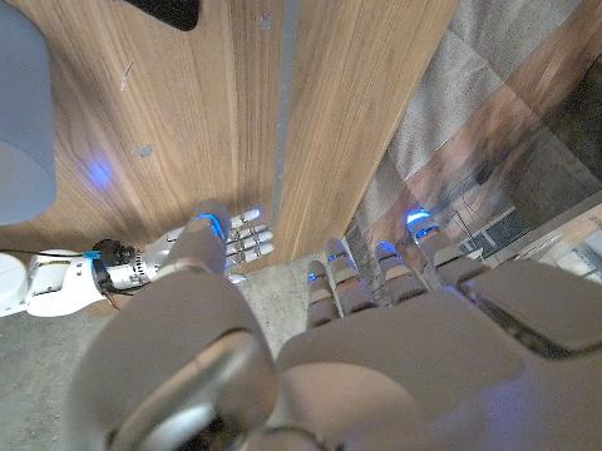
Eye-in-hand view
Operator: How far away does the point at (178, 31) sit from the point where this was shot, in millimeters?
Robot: 311 millimeters
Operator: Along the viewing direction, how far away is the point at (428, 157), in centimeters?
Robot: 54.7 centimeters
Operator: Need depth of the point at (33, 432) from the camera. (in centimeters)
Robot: 57.9 centimeters
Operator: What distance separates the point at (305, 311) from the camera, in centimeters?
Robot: 80.6 centimeters
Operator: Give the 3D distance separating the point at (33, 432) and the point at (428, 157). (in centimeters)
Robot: 99.3 centimeters
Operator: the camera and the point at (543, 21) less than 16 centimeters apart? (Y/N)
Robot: N
